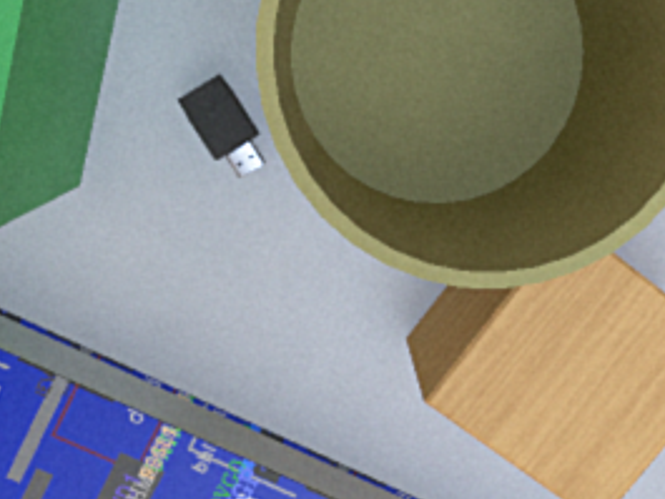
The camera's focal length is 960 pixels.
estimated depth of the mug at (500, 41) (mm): 248
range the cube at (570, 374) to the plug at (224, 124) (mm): 107
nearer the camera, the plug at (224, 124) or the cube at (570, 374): cube
